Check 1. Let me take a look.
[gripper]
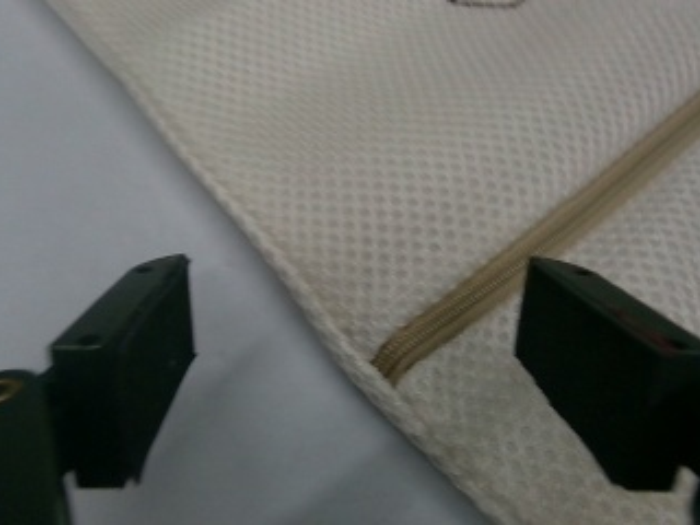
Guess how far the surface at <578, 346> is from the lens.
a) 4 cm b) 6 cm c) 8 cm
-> c
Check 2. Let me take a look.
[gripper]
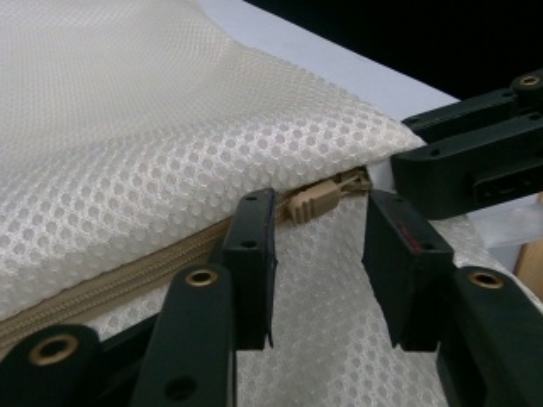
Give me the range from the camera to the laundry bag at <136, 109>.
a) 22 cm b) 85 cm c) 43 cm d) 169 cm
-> a
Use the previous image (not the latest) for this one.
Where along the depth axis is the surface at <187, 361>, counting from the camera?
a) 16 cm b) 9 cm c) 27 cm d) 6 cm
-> b
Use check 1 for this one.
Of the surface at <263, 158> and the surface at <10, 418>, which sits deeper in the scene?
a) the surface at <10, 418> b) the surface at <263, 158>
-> b
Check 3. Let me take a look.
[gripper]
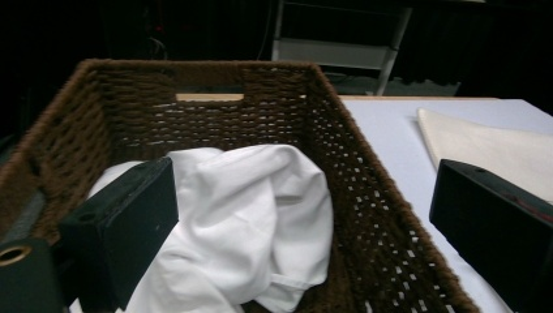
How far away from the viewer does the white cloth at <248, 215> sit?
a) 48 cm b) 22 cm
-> b
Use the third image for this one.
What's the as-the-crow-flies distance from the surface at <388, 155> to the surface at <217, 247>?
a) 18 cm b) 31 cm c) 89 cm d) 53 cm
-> b
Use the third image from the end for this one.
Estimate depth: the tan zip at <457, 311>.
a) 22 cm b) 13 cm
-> b
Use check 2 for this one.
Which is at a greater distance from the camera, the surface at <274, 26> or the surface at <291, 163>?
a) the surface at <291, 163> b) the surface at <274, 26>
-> b
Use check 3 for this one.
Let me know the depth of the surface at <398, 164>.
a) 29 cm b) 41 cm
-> b
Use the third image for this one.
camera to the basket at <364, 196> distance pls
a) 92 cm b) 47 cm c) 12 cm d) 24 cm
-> d
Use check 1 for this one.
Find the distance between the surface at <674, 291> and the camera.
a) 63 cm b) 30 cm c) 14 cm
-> c
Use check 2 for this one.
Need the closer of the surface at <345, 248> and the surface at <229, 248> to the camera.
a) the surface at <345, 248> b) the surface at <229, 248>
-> b
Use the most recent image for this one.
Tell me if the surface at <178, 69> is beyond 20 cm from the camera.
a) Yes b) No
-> a
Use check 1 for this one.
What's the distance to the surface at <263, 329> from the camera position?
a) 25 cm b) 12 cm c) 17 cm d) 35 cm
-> b
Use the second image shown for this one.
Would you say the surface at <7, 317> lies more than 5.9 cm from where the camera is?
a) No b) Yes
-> b
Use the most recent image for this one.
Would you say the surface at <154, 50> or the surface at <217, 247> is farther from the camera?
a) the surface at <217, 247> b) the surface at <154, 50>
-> b
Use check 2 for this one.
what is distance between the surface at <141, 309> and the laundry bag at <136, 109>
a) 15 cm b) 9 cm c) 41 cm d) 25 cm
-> a
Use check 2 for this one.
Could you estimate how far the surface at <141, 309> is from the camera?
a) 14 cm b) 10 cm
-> b
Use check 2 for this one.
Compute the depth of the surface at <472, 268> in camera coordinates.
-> 7 cm
